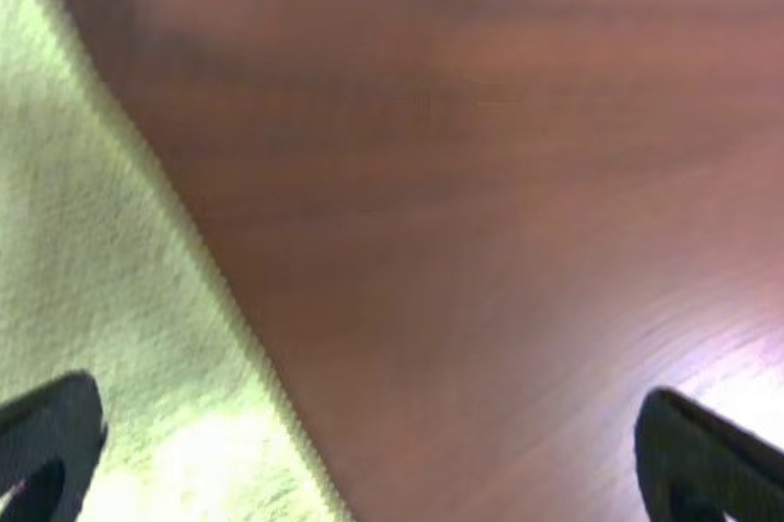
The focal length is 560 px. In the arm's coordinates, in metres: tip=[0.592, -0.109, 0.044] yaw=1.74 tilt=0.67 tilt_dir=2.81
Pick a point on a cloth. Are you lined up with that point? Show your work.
Cloth: at (21, 270)
Spot straight below the gripper: (301, 389)
Gap right in the image ~ -0.062 m
Gap up in the image ~ 0.027 m
Image right, in the arm's axes = (cos(yaw), sin(yaw)) = (cos(1.74), sin(1.74)) = (-0.168, 0.986)
Image up, in the arm's axes = (-sin(yaw), cos(yaw)) = (-0.986, -0.168)
Move = gap right * image right + gap up * image up = -0.062 * (-0.168, 0.986) + 0.027 * (-0.986, -0.168) = (-0.016, -0.066) m
New position = tip + move = (0.592, -0.109) + (-0.016, -0.066) = (0.576, -0.175) m
Length of the move = sqrt((-0.016)**2 + (-0.066)**2) = 0.068 m
Lined up (within 0.02 m)? 0.068 >= 0.02, so no
